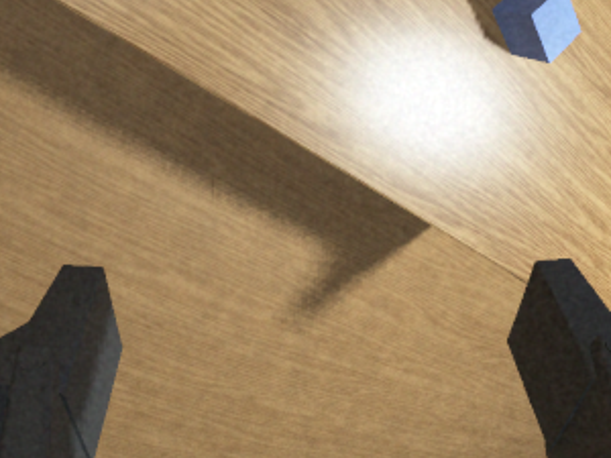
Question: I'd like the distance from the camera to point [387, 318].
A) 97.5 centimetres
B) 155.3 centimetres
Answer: B

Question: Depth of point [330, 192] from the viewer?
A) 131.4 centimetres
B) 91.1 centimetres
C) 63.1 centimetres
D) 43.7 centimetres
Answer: A

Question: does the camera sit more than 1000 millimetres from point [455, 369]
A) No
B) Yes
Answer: B

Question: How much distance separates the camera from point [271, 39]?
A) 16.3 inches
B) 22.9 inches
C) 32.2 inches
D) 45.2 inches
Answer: A

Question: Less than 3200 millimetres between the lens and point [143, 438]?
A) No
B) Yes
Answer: B

